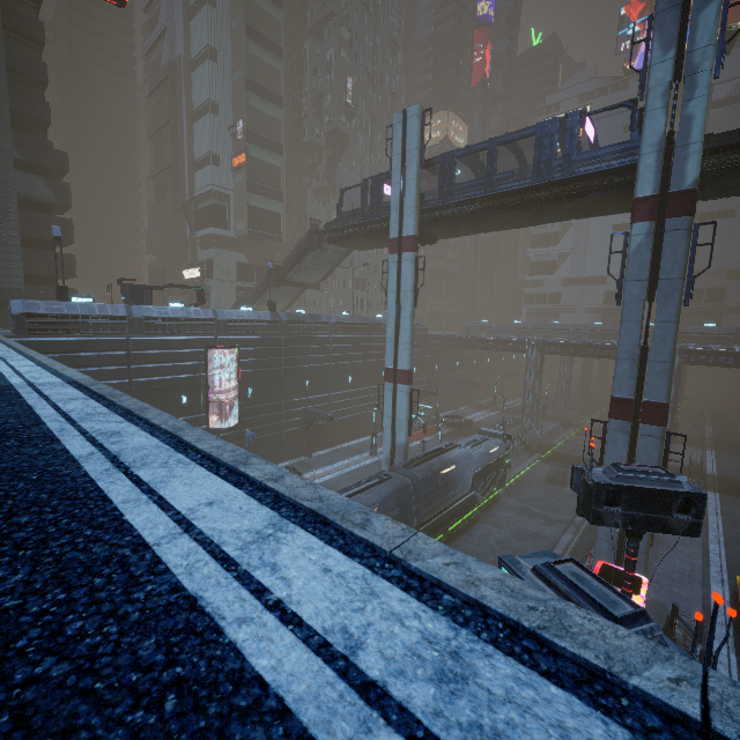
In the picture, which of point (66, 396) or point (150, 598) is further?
point (66, 396)

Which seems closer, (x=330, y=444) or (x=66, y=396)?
(x=66, y=396)

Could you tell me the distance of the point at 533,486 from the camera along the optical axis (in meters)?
34.0

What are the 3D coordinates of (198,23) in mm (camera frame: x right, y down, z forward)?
(-21086, -42527, 45438)

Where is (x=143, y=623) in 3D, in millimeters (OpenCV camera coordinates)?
(-908, 1020, 1486)

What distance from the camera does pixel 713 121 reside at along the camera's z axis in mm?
62062

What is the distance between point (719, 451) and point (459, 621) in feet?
187

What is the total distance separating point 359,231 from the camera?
96.5 feet

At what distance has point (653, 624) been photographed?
486 cm

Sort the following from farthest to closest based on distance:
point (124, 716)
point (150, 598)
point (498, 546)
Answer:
point (498, 546) > point (150, 598) > point (124, 716)

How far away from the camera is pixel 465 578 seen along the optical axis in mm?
1772

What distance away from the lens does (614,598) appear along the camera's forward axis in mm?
5230

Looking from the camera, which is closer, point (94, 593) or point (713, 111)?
point (94, 593)

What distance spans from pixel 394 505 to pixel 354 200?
5094 cm

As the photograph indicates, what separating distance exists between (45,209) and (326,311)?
4006 cm

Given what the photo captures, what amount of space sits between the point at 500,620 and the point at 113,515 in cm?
226

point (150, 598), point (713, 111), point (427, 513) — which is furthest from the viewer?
point (713, 111)

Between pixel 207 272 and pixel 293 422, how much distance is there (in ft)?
88.6

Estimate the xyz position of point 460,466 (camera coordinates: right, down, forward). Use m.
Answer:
(6.90, 7.33, 28.11)

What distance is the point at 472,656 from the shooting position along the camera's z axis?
4.61ft

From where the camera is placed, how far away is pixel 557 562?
19.5 feet

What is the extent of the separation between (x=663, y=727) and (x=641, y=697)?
0.28 feet

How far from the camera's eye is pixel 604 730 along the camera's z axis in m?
1.17
